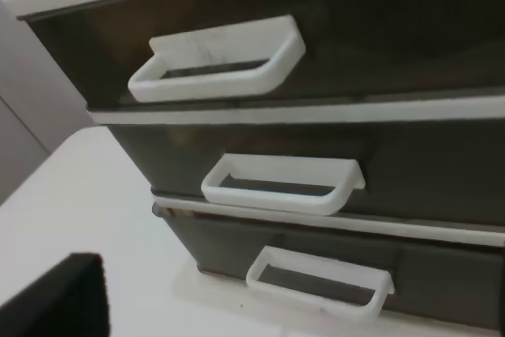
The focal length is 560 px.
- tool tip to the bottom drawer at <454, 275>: 0.243 m
